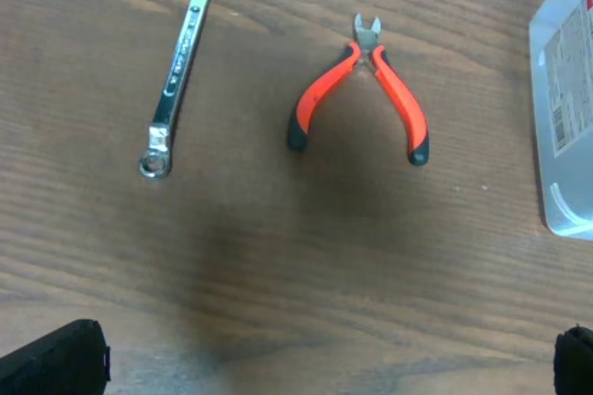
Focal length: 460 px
**Question:** If a person has spotted the white label located at (580, 80), is looking leftward in the picture the right advice for finding the wrench located at (163, 141)?
(A) yes (B) no
**Answer:** (A)

**Question:** Moving your eyes upward from the bottom of the picture, which do you hit first: the wrench located at (163, 141) or the white label located at (580, 80)?
(A) the white label (B) the wrench
**Answer:** (B)

**Question:** Which way could the pliers located at (365, 47) slide in the image and risk hitting the white label located at (580, 80), right or left?
(A) left (B) right
**Answer:** (B)

**Question:** If the wrench located at (163, 141) is struck on the side facing away from the pliers located at (365, 47), which way does it get knocked from the camera's view, left or right?
(A) left (B) right
**Answer:** (B)

**Question:** Ranked by vertical place in the image, with rank 1 nearest the top edge, which of the wrench located at (163, 141) or the white label located at (580, 80) has the lower-numbered rank?
(A) the white label (B) the wrench
**Answer:** (A)

